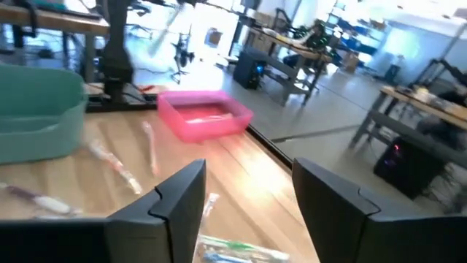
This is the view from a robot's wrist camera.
* **the toothbrush seen at <44, 201> L-R distance from jaws (cm; use signs: + is right):** -31
* **gripper advance to level with the toothbrush seen at <44, 201> (cm):** 21
